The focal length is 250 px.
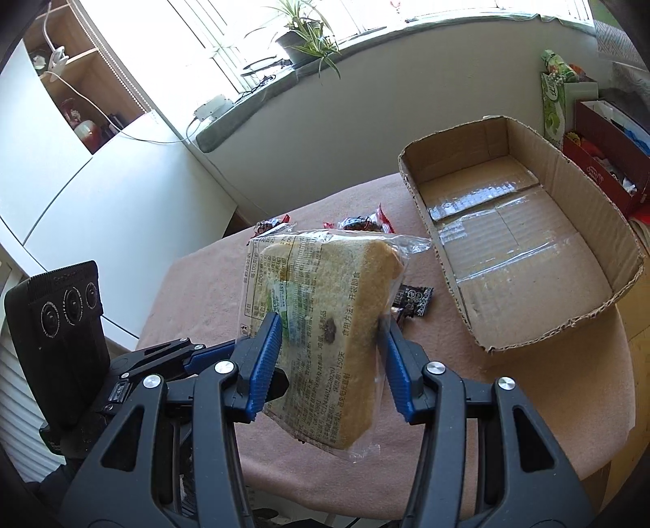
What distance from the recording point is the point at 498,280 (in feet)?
0.616

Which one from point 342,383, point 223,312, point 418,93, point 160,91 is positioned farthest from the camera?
point 160,91

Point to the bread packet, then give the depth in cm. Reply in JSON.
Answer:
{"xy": [321, 325], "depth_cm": 10.2}

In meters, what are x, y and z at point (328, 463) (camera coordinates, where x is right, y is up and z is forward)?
(0.002, -0.178, 0.162)

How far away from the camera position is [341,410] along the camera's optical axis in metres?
0.093

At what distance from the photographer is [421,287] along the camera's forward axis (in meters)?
0.231

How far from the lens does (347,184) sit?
32.31 inches

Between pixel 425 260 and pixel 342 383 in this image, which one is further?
pixel 425 260

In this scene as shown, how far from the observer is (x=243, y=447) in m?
0.202

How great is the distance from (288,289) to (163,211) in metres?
0.705

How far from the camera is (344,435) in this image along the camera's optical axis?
92 millimetres

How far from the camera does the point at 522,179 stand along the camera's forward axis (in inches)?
8.90

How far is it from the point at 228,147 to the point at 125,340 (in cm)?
65.9

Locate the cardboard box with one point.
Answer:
(609,244)

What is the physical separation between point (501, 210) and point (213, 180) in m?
0.901

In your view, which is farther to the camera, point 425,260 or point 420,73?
point 420,73

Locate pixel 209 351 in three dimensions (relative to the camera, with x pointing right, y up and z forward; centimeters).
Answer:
(-7.5, -6.1, 13.9)

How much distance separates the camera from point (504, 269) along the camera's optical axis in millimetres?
190

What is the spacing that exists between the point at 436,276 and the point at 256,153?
71.2 centimetres
